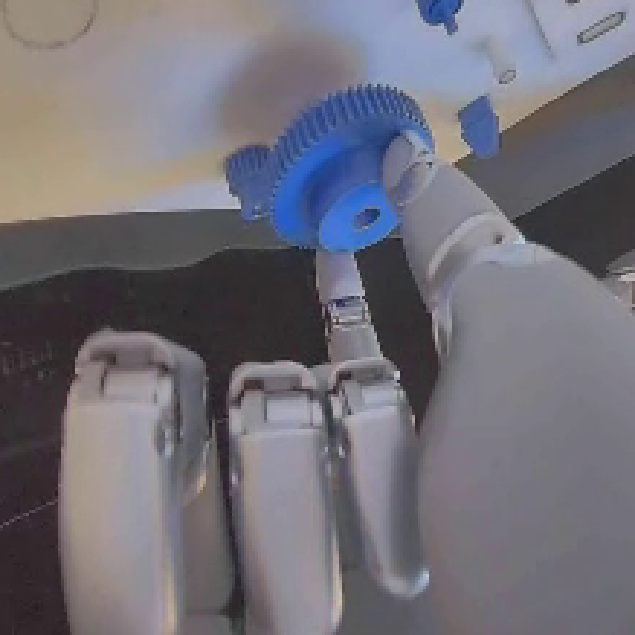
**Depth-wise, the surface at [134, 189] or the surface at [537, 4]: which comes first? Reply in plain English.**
The surface at [537, 4] is the nearer one.

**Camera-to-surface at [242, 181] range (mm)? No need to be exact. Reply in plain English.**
Its depth is about 164 millimeters.

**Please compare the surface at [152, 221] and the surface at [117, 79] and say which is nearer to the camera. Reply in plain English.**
The surface at [117, 79] is nearer.

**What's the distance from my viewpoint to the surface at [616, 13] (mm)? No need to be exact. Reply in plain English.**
116 millimeters or so.

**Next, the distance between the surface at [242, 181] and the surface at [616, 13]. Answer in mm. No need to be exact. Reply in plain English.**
174 millimeters or so.

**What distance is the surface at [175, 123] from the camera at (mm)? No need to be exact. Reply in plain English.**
I'd estimate 135 millimeters.

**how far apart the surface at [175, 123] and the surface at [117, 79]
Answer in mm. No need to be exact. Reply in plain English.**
Looks like 31 millimeters.

